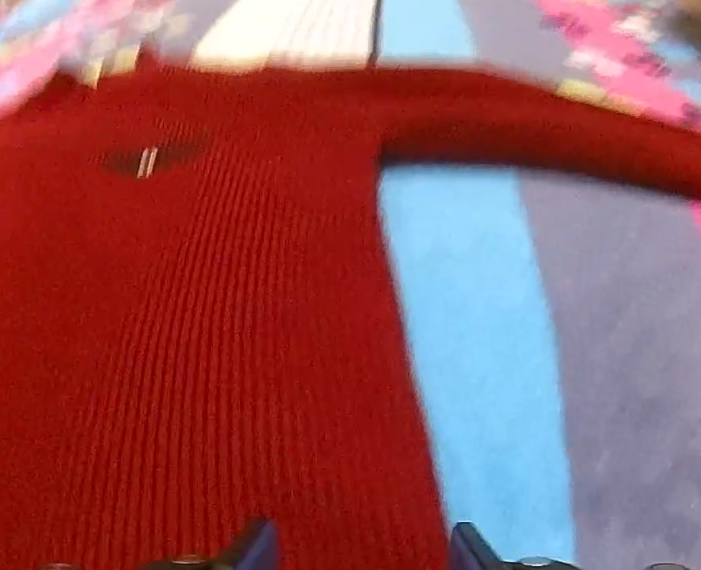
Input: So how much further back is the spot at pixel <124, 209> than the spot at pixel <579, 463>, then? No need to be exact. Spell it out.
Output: thirteen centimetres
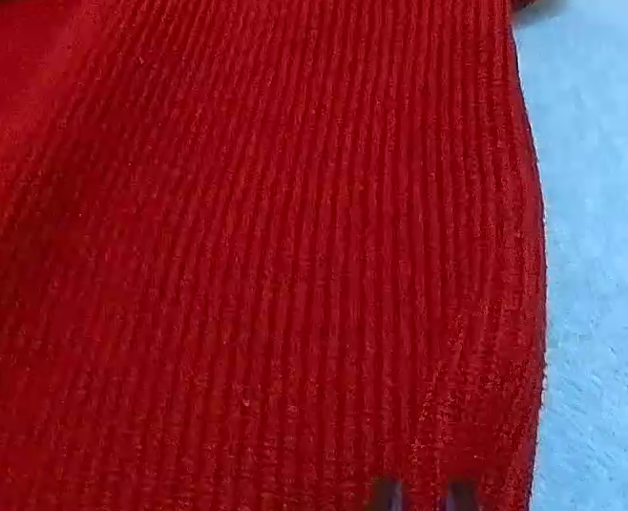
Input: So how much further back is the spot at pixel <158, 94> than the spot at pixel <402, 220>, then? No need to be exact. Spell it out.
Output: four centimetres
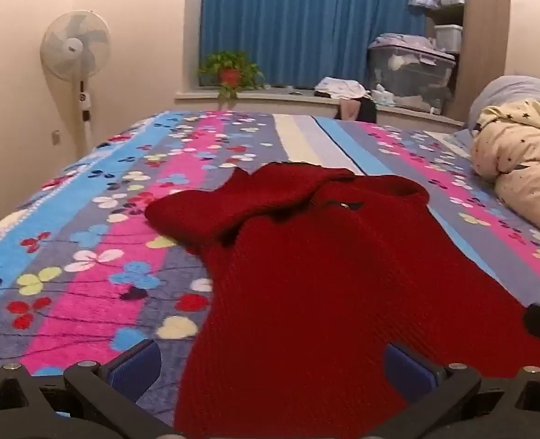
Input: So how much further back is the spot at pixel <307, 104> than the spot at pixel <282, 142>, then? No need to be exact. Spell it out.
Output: one hundred two centimetres
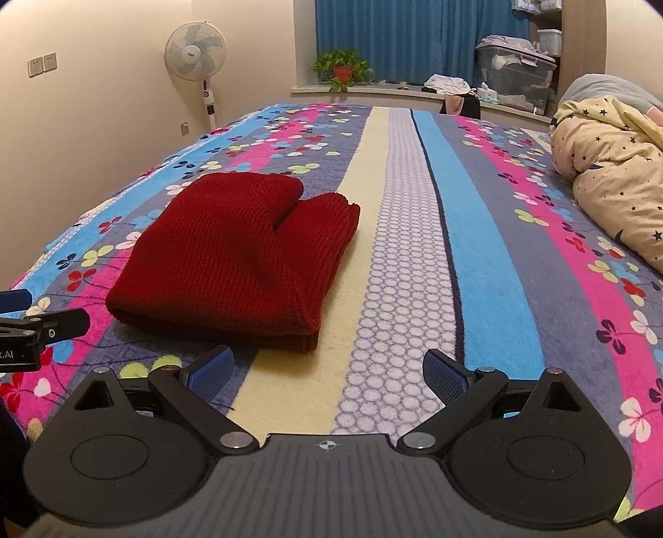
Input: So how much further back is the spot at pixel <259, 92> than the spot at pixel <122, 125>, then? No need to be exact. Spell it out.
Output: fifty-two centimetres
